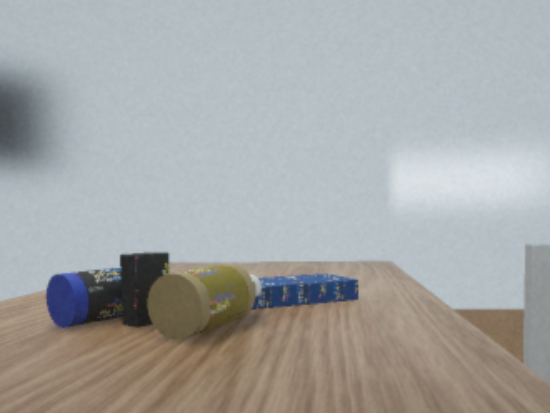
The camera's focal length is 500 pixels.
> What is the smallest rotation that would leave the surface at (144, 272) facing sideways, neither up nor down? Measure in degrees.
around 0°
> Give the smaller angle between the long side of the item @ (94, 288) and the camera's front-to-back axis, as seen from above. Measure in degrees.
around 38°
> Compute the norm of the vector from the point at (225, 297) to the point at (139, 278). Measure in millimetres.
around 104 millimeters
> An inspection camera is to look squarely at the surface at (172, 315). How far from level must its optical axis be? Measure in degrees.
around 0°
